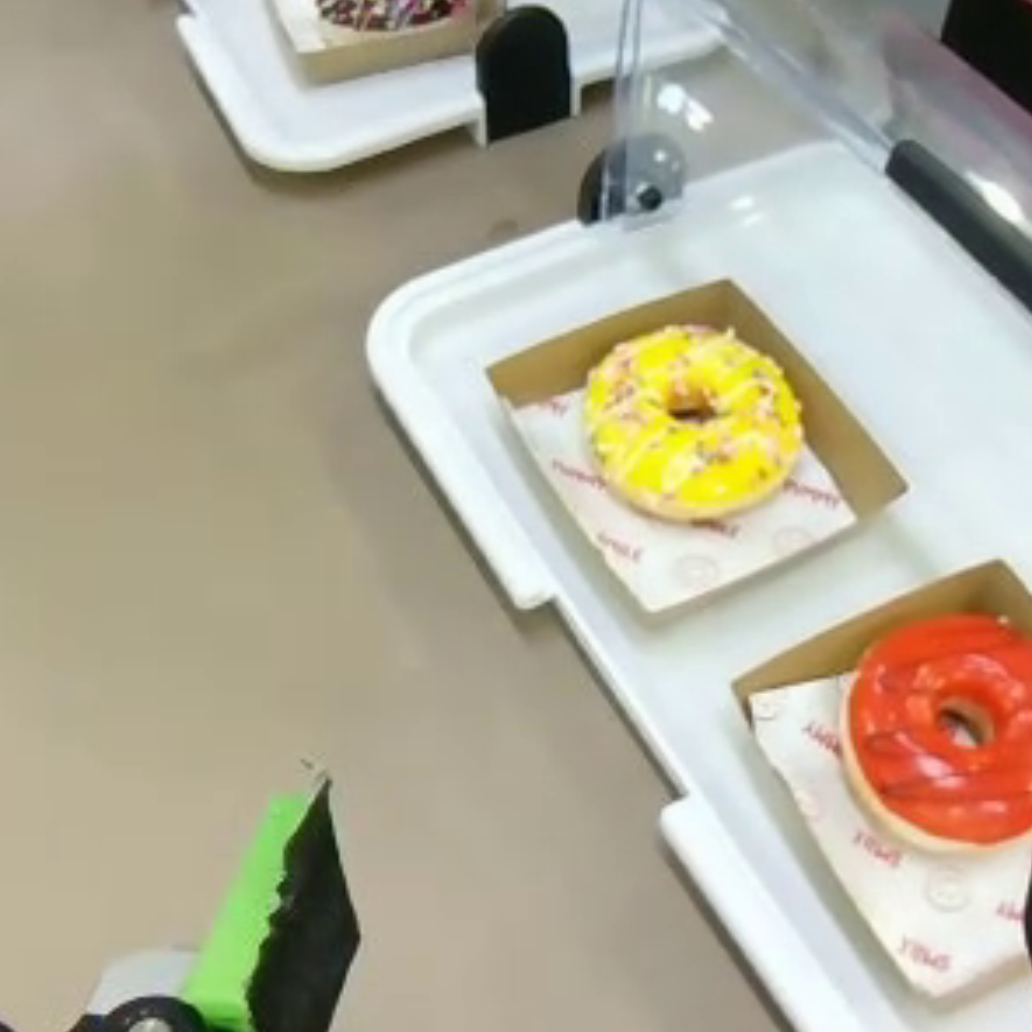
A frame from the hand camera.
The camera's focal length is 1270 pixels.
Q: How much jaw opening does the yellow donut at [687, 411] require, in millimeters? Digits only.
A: 88
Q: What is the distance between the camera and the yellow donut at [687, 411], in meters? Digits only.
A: 0.542
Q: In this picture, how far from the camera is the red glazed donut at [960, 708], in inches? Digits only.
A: 18.1
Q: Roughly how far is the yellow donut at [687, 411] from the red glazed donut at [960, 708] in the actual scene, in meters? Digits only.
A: 0.173
